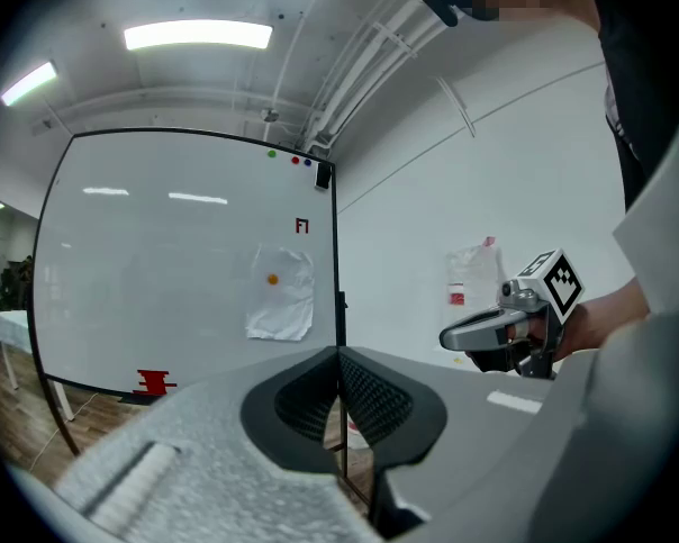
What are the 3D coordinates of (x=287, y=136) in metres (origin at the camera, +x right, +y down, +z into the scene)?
(-0.744, -1.926, 1.963)

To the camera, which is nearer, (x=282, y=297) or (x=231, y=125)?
(x=282, y=297)

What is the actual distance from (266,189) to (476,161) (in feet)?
3.801

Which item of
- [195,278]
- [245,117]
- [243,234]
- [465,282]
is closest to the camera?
[195,278]

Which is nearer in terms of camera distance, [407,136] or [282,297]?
[282,297]

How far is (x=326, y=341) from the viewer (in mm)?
614

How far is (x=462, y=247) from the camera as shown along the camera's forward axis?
0.880 meters

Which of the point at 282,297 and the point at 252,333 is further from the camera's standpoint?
the point at 282,297

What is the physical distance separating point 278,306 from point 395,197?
52.23 inches

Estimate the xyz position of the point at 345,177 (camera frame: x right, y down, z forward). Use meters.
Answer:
(0.086, -1.277, 2.102)

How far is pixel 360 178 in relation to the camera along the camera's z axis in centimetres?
180.9

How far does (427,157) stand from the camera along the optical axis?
104.2 cm

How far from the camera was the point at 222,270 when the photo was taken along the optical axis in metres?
0.447

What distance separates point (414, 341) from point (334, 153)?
110.56 inches

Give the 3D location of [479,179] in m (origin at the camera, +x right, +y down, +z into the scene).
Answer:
(0.818, -0.530, 0.746)

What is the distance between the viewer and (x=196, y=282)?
0.404m

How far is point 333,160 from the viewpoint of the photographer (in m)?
2.445

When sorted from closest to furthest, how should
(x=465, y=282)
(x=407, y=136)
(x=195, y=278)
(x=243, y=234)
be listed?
(x=195, y=278) → (x=243, y=234) → (x=465, y=282) → (x=407, y=136)

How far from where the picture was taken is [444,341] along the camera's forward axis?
180mm

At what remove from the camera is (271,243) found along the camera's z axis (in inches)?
21.09

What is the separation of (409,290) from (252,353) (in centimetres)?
112.0

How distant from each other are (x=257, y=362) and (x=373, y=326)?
50.66 inches

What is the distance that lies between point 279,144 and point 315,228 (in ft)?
7.464
